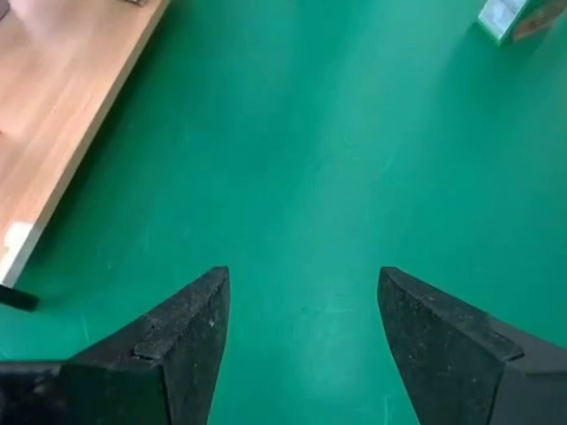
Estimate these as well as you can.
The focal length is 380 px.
**Question:** If an object sitting exactly at the photo's centre swapped places with the light wooden board at column 43, row 77, which way would that object move, right or left?
**Answer:** left

**Question:** To set a cup down as far from the green cereal box at column 512, row 18 as possible, which side of the image should it go on, right or left?
**Answer:** left

